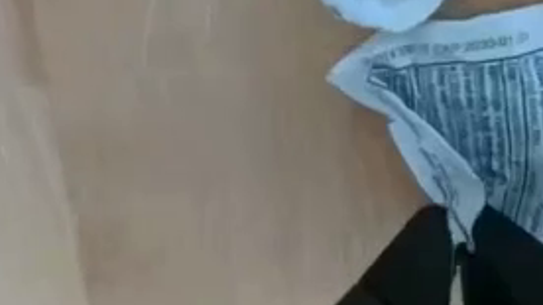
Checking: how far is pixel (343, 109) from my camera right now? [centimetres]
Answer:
10 centimetres
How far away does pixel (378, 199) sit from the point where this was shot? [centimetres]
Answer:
11 centimetres
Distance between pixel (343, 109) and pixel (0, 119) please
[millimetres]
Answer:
53 millimetres
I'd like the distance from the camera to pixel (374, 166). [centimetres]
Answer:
10 centimetres
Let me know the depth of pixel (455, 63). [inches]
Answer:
4 inches
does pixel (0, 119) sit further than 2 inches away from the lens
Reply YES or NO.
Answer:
YES
